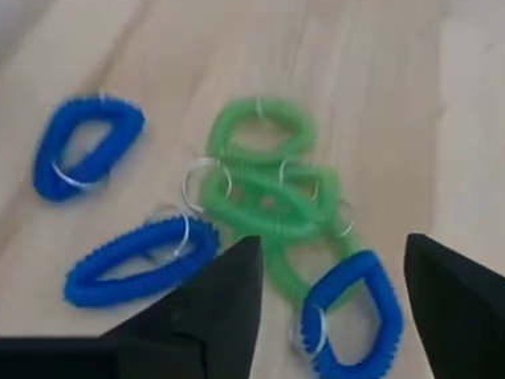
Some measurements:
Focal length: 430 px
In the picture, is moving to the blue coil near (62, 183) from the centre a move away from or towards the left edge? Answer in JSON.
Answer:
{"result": "towards"}
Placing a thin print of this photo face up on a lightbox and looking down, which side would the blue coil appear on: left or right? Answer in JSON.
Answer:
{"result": "left"}
